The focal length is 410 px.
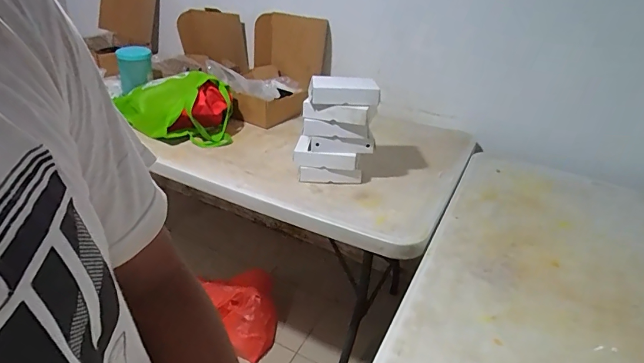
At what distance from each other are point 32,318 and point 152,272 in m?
0.204

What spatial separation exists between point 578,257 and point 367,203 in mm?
488

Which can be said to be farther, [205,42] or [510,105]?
[205,42]

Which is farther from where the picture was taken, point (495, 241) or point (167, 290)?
point (495, 241)

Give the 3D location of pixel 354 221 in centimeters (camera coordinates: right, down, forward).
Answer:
(7.7, 9.4, 97.7)

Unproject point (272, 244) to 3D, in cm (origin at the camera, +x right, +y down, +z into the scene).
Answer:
(-25.9, 33.1, 218.8)

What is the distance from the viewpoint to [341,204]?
3.469 ft

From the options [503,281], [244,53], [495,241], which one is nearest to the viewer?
[503,281]

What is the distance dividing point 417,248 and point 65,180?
0.774 meters

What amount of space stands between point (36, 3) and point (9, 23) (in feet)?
0.091

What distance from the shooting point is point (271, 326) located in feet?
5.161

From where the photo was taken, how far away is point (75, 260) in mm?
197

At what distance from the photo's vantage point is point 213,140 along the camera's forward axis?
50.93 inches

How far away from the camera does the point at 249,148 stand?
1289 millimetres

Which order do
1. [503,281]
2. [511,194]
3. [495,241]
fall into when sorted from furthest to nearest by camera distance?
1. [511,194]
2. [495,241]
3. [503,281]

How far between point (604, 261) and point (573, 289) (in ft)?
0.501

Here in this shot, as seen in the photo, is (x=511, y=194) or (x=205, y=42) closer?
(x=511, y=194)

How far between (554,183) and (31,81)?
128.8 centimetres

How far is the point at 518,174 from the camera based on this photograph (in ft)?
4.057

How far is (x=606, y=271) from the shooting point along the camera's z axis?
0.893 meters

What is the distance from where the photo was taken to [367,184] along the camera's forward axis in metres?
1.113

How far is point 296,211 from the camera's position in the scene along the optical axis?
3.264 ft

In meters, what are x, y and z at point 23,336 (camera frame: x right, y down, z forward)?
(-0.121, 0.063, 0.168)
